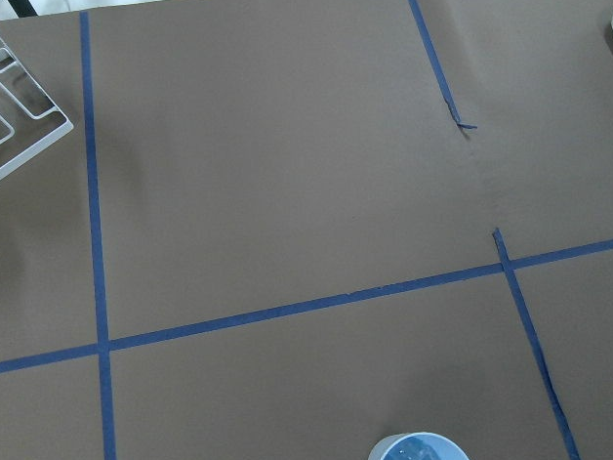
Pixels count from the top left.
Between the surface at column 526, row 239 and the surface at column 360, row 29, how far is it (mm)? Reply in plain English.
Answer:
Roughly 311 mm in a straight line.
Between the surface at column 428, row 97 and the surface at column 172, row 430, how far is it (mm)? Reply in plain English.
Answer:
Roughly 437 mm in a straight line.
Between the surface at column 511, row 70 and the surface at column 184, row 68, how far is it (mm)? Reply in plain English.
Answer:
Roughly 385 mm in a straight line.
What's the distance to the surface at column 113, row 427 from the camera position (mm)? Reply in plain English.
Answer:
397 mm from the camera.
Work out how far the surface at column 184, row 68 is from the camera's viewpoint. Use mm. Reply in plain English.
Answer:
Somewhere near 519 mm.
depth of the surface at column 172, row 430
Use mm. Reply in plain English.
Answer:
About 398 mm.
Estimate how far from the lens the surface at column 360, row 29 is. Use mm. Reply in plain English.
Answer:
Looks like 550 mm.
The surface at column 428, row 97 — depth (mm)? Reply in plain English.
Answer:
It's roughly 524 mm from the lens.
